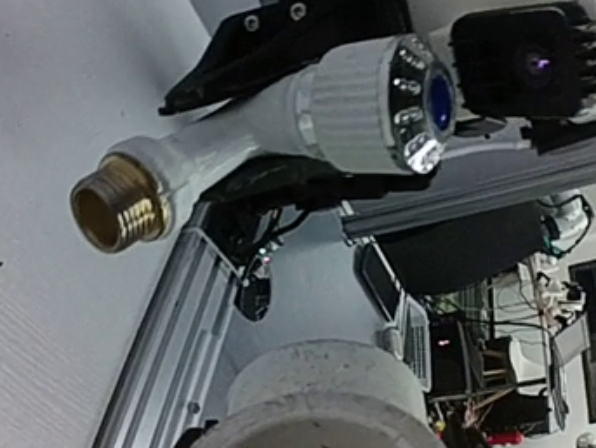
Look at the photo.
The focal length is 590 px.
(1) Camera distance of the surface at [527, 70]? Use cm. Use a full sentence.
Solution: In camera coordinates, the surface at [527, 70] has a depth of 16.9 cm.
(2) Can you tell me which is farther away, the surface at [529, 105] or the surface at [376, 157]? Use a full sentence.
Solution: Checking the surface at [529, 105] against the surface at [376, 157], the farther from the camera turns out to be the surface at [529, 105].
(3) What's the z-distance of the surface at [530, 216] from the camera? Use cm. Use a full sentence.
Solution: The surface at [530, 216] sits 161.4 cm from the camera.
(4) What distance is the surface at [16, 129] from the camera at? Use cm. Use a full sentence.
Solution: From the viewpoint of this photo, the surface at [16, 129] is 44.0 cm away.
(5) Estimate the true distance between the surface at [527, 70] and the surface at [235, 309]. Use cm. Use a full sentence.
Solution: Measured in 3D, the distance from the surface at [527, 70] to the surface at [235, 309] is 52.7 cm.
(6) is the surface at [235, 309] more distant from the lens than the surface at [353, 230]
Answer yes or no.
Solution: no
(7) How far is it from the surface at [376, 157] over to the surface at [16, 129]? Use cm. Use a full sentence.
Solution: From the surface at [376, 157] to the surface at [16, 129] it is 38.7 cm.
